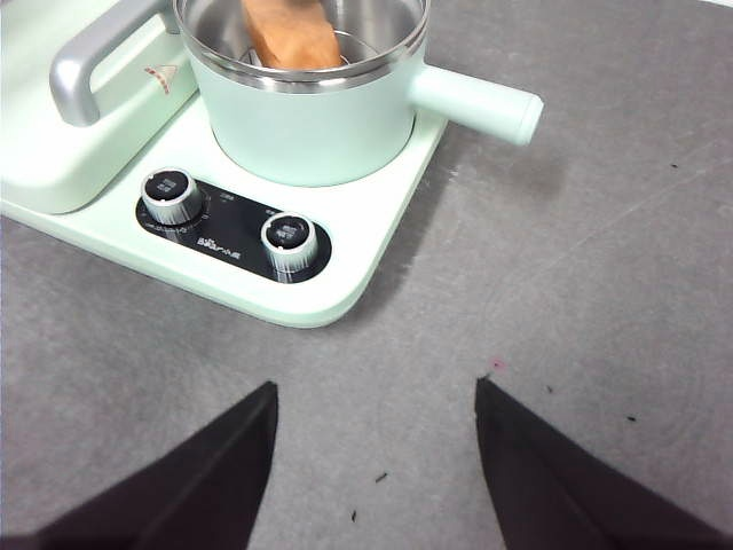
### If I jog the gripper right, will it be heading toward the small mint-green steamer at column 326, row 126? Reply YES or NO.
NO

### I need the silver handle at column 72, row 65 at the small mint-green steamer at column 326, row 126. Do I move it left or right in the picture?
right

